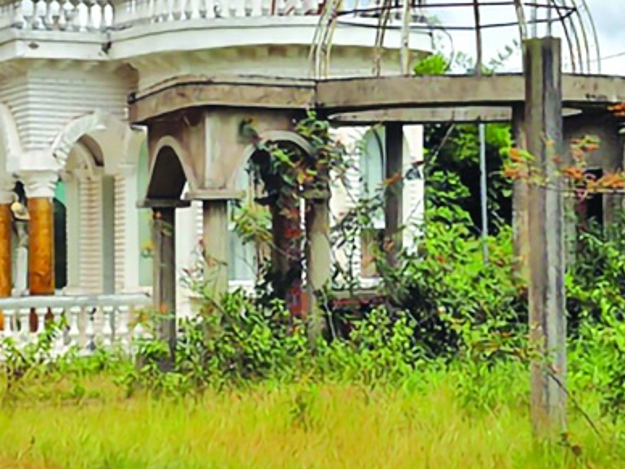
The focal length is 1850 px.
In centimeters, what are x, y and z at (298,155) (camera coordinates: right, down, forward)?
(-12, -72, 1694)

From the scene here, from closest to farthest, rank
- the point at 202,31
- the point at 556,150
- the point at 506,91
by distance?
the point at 556,150, the point at 506,91, the point at 202,31

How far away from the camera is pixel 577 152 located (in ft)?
46.3

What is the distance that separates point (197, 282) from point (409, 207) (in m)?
9.79

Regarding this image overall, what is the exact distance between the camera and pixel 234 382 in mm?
15689

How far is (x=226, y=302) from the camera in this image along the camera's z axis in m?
16.2

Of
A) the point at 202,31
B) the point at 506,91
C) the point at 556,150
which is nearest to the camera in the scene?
the point at 556,150

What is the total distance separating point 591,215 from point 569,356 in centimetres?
523

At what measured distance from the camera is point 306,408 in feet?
42.5

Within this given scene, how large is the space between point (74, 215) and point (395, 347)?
619 inches

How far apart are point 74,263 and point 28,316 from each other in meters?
7.20

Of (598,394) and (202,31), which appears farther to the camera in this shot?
(202,31)

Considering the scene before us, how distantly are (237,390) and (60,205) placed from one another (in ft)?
62.1

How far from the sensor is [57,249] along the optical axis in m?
33.6

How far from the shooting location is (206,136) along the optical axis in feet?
54.1

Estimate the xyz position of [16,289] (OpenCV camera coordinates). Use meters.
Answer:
(-5.17, 0.95, 32.76)

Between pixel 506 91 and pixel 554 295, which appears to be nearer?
pixel 554 295

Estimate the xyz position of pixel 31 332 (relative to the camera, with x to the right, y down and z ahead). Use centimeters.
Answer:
(-351, 122, 2338)

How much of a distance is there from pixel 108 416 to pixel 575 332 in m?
4.61

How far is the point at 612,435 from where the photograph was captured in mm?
10927

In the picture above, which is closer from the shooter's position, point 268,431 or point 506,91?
point 268,431

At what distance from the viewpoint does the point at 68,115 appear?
27575mm

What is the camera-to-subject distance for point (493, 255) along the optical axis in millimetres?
16912
